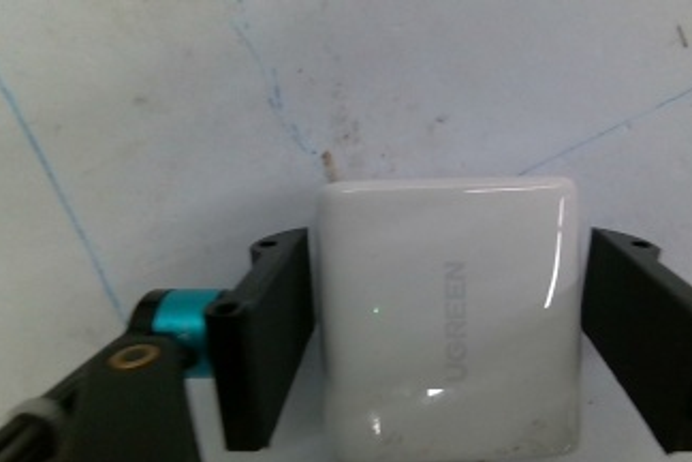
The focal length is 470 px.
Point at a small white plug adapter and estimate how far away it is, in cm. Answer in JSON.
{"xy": [449, 272], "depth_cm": 8.0}
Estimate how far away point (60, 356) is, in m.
0.10
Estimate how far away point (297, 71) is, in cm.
10.3
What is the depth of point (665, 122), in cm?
10.6
